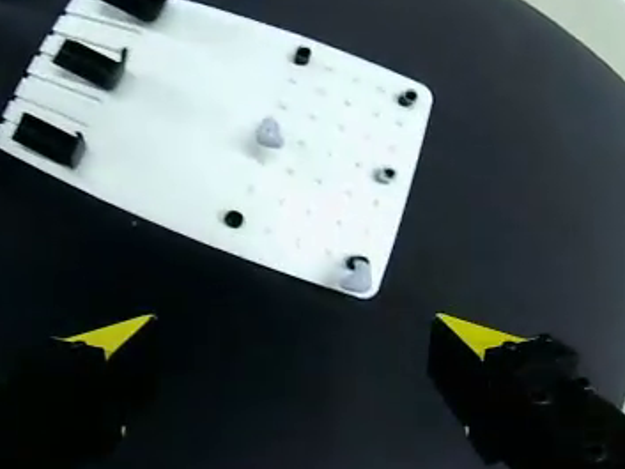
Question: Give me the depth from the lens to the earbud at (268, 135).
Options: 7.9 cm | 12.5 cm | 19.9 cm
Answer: 19.9 cm

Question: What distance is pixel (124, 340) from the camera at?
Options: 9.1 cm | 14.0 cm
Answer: 9.1 cm

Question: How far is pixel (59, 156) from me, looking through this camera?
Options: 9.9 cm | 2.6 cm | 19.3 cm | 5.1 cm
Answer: 19.3 cm

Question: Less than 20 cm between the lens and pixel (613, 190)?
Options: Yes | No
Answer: No

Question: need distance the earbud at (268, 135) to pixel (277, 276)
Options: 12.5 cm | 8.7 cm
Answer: 8.7 cm

